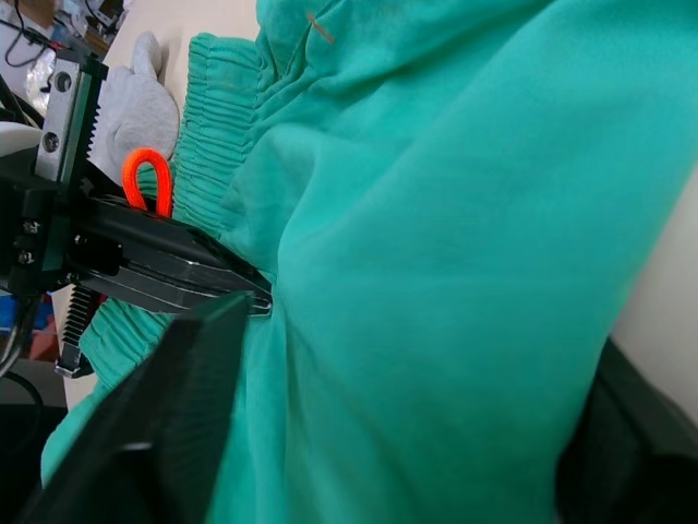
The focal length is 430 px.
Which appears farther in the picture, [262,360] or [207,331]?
[262,360]

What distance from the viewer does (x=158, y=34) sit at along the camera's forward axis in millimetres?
358

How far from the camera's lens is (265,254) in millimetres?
136

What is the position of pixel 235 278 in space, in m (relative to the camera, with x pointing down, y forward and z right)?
(0.006, 0.132, -0.035)

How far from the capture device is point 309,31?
123 millimetres

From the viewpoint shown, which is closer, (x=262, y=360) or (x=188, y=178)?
(x=262, y=360)

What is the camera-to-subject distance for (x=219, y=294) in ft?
0.447

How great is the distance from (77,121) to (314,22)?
8.6 cm

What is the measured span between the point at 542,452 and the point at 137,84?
35.9 centimetres

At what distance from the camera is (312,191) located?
10.8 centimetres

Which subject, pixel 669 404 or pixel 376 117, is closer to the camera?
pixel 669 404

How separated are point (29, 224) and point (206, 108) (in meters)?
0.076

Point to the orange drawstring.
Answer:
[147,180]

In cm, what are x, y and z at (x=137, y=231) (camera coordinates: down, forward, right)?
(-0.9, 14.5, -7.2)

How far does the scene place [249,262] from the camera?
0.140 meters

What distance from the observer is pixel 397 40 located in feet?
0.337

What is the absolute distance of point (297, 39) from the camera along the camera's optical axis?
137 millimetres

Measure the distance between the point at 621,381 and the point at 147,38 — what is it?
0.397m
